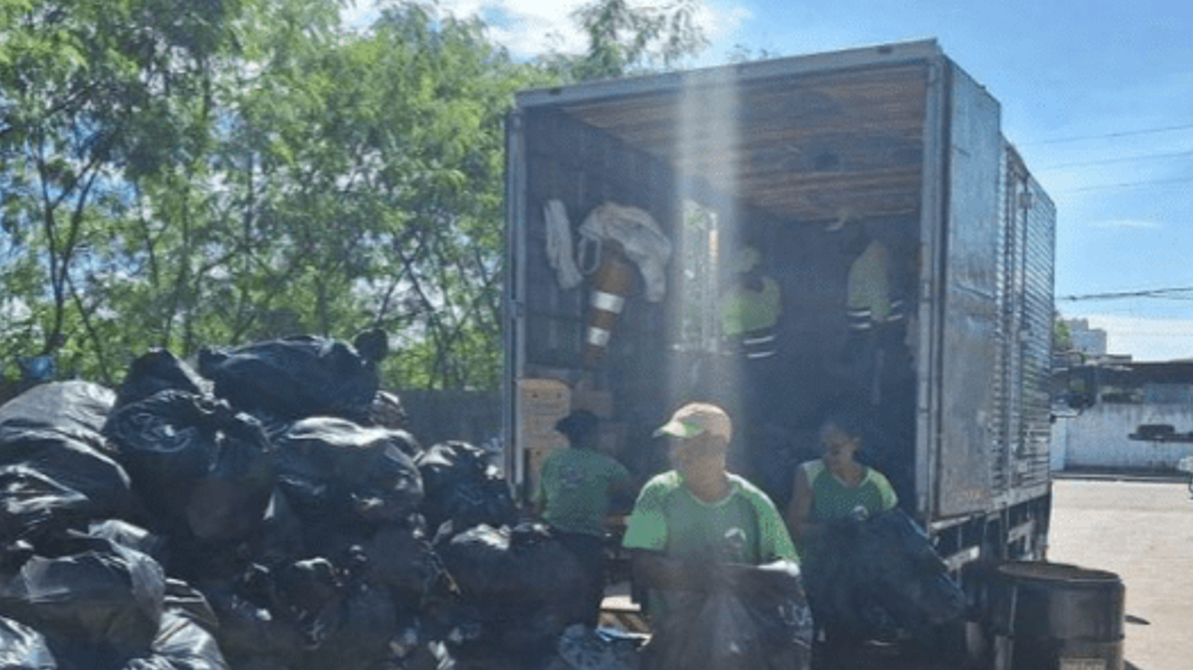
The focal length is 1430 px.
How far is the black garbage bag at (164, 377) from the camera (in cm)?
506.6
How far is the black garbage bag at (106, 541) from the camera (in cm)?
392.8
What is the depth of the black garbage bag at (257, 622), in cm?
430.9
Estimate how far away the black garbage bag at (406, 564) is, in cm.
485.5
